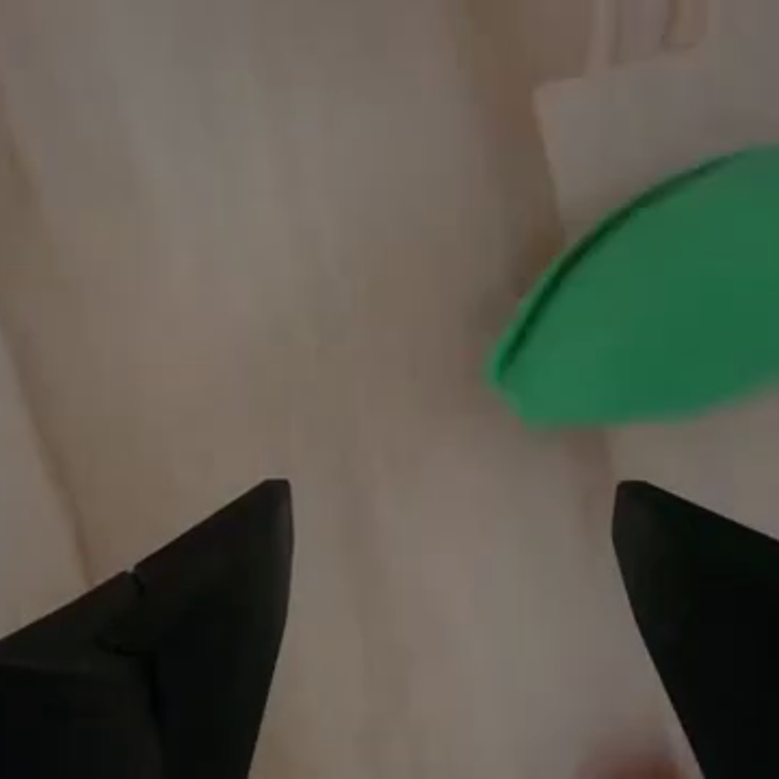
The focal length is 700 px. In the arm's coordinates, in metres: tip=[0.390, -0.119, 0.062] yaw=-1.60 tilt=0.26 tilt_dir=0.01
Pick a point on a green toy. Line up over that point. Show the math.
Green toy: pixel (741, 269)
Spot straight below the gripper: (436, 445)
Offset right in the image ≈ 0.060 m
Offset up in the image ≈ 0.042 m
Image right, in the arm's axes = (cos(yaw), sin(yaw)) = (cos(-1.60), sin(-1.60)) = (-0.029, -1.000)
Image up, in the arm's axes = (-sin(yaw), cos(yaw)) = (1.000, -0.029)
Move = offset right * image right + offset up * image up = 0.060 * (-0.029, -1.000) + 0.042 * (1.000, -0.029) = (0.040, -0.061) m
New position = tip + move = (0.390, -0.119) + (0.040, -0.061) = (0.430, -0.180) m
Length of the move = sqrt(0.040^2 + (-0.061)^2) = 0.073 m
Lined up to begin with (within 0.02 m)? 0.073 >= 0.02, so no
